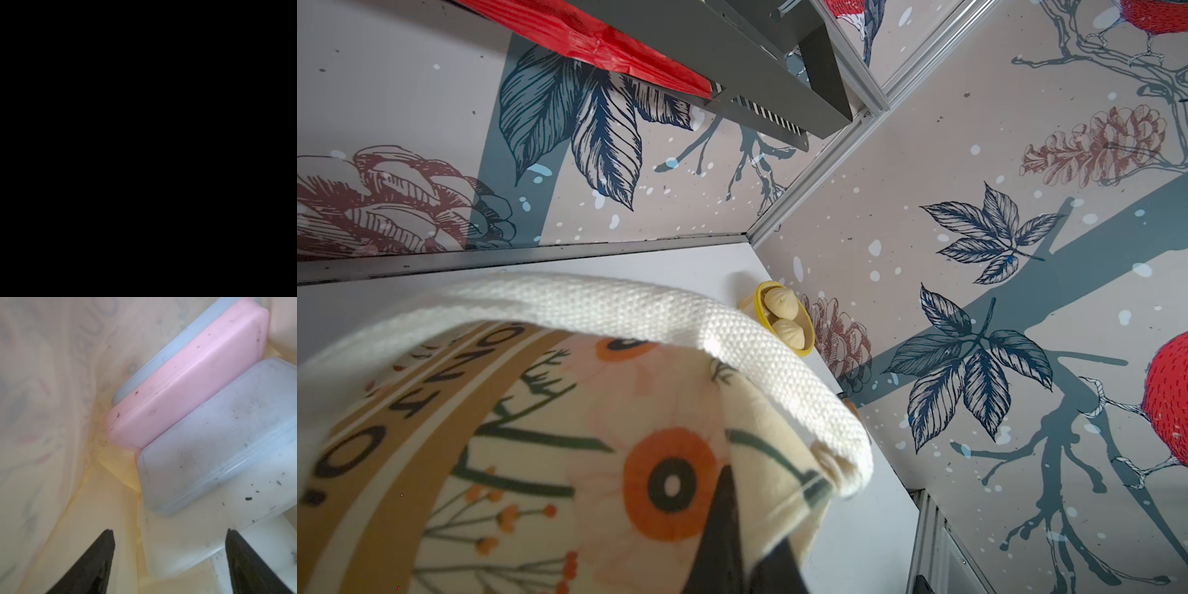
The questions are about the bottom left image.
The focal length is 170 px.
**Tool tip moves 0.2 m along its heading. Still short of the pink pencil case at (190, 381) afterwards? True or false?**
false

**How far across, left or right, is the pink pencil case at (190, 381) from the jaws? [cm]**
2.1 to the right

